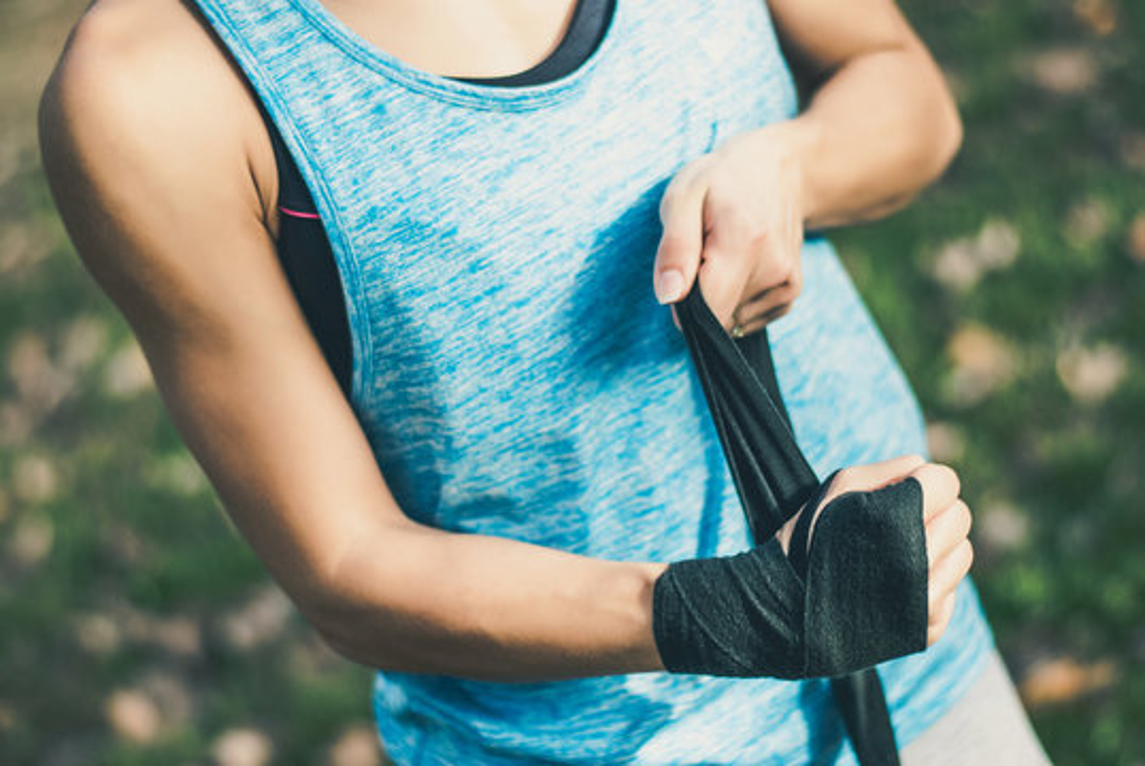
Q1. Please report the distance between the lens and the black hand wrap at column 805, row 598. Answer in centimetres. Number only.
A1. 92

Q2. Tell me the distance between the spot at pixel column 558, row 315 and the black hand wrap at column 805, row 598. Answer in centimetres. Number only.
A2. 22

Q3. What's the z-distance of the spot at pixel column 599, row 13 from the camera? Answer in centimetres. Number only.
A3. 105

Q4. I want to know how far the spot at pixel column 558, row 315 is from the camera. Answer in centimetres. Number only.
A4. 103

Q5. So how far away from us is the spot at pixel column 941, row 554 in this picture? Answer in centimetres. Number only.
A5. 94

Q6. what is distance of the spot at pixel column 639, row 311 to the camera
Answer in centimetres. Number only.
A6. 107

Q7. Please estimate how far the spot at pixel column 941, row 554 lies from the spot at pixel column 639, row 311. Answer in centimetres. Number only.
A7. 24

